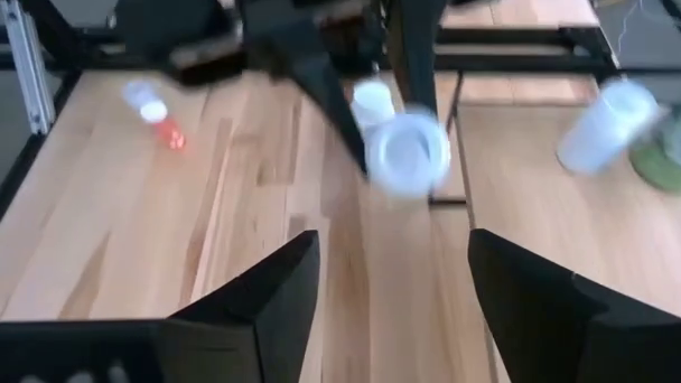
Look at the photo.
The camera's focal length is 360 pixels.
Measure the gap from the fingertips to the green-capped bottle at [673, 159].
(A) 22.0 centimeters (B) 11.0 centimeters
A
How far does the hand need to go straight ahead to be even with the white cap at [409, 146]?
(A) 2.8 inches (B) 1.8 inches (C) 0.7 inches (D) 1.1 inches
B
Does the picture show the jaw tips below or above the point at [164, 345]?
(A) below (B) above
B
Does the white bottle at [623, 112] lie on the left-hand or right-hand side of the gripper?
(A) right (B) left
A
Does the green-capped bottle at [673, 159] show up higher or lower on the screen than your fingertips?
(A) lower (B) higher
B
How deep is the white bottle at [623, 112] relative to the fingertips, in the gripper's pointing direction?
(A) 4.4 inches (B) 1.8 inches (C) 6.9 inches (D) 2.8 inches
A
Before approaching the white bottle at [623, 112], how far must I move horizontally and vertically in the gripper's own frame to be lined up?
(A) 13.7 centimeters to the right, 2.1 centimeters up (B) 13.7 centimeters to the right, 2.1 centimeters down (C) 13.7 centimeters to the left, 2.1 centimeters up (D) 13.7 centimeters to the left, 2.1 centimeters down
A
